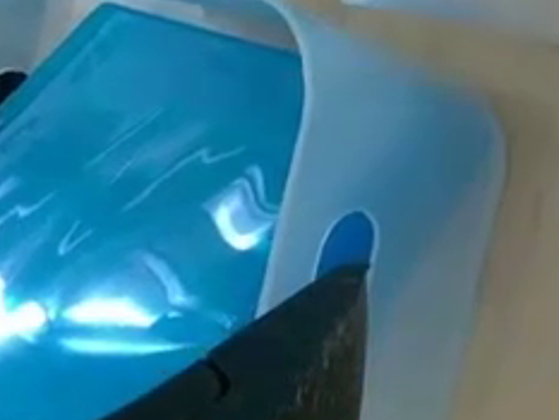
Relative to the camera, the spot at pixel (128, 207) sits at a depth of 225 millimetres.
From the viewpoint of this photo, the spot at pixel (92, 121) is 251 millimetres away.
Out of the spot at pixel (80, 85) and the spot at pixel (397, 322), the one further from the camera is the spot at pixel (80, 85).
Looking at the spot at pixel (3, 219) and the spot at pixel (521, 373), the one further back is the spot at pixel (3, 219).
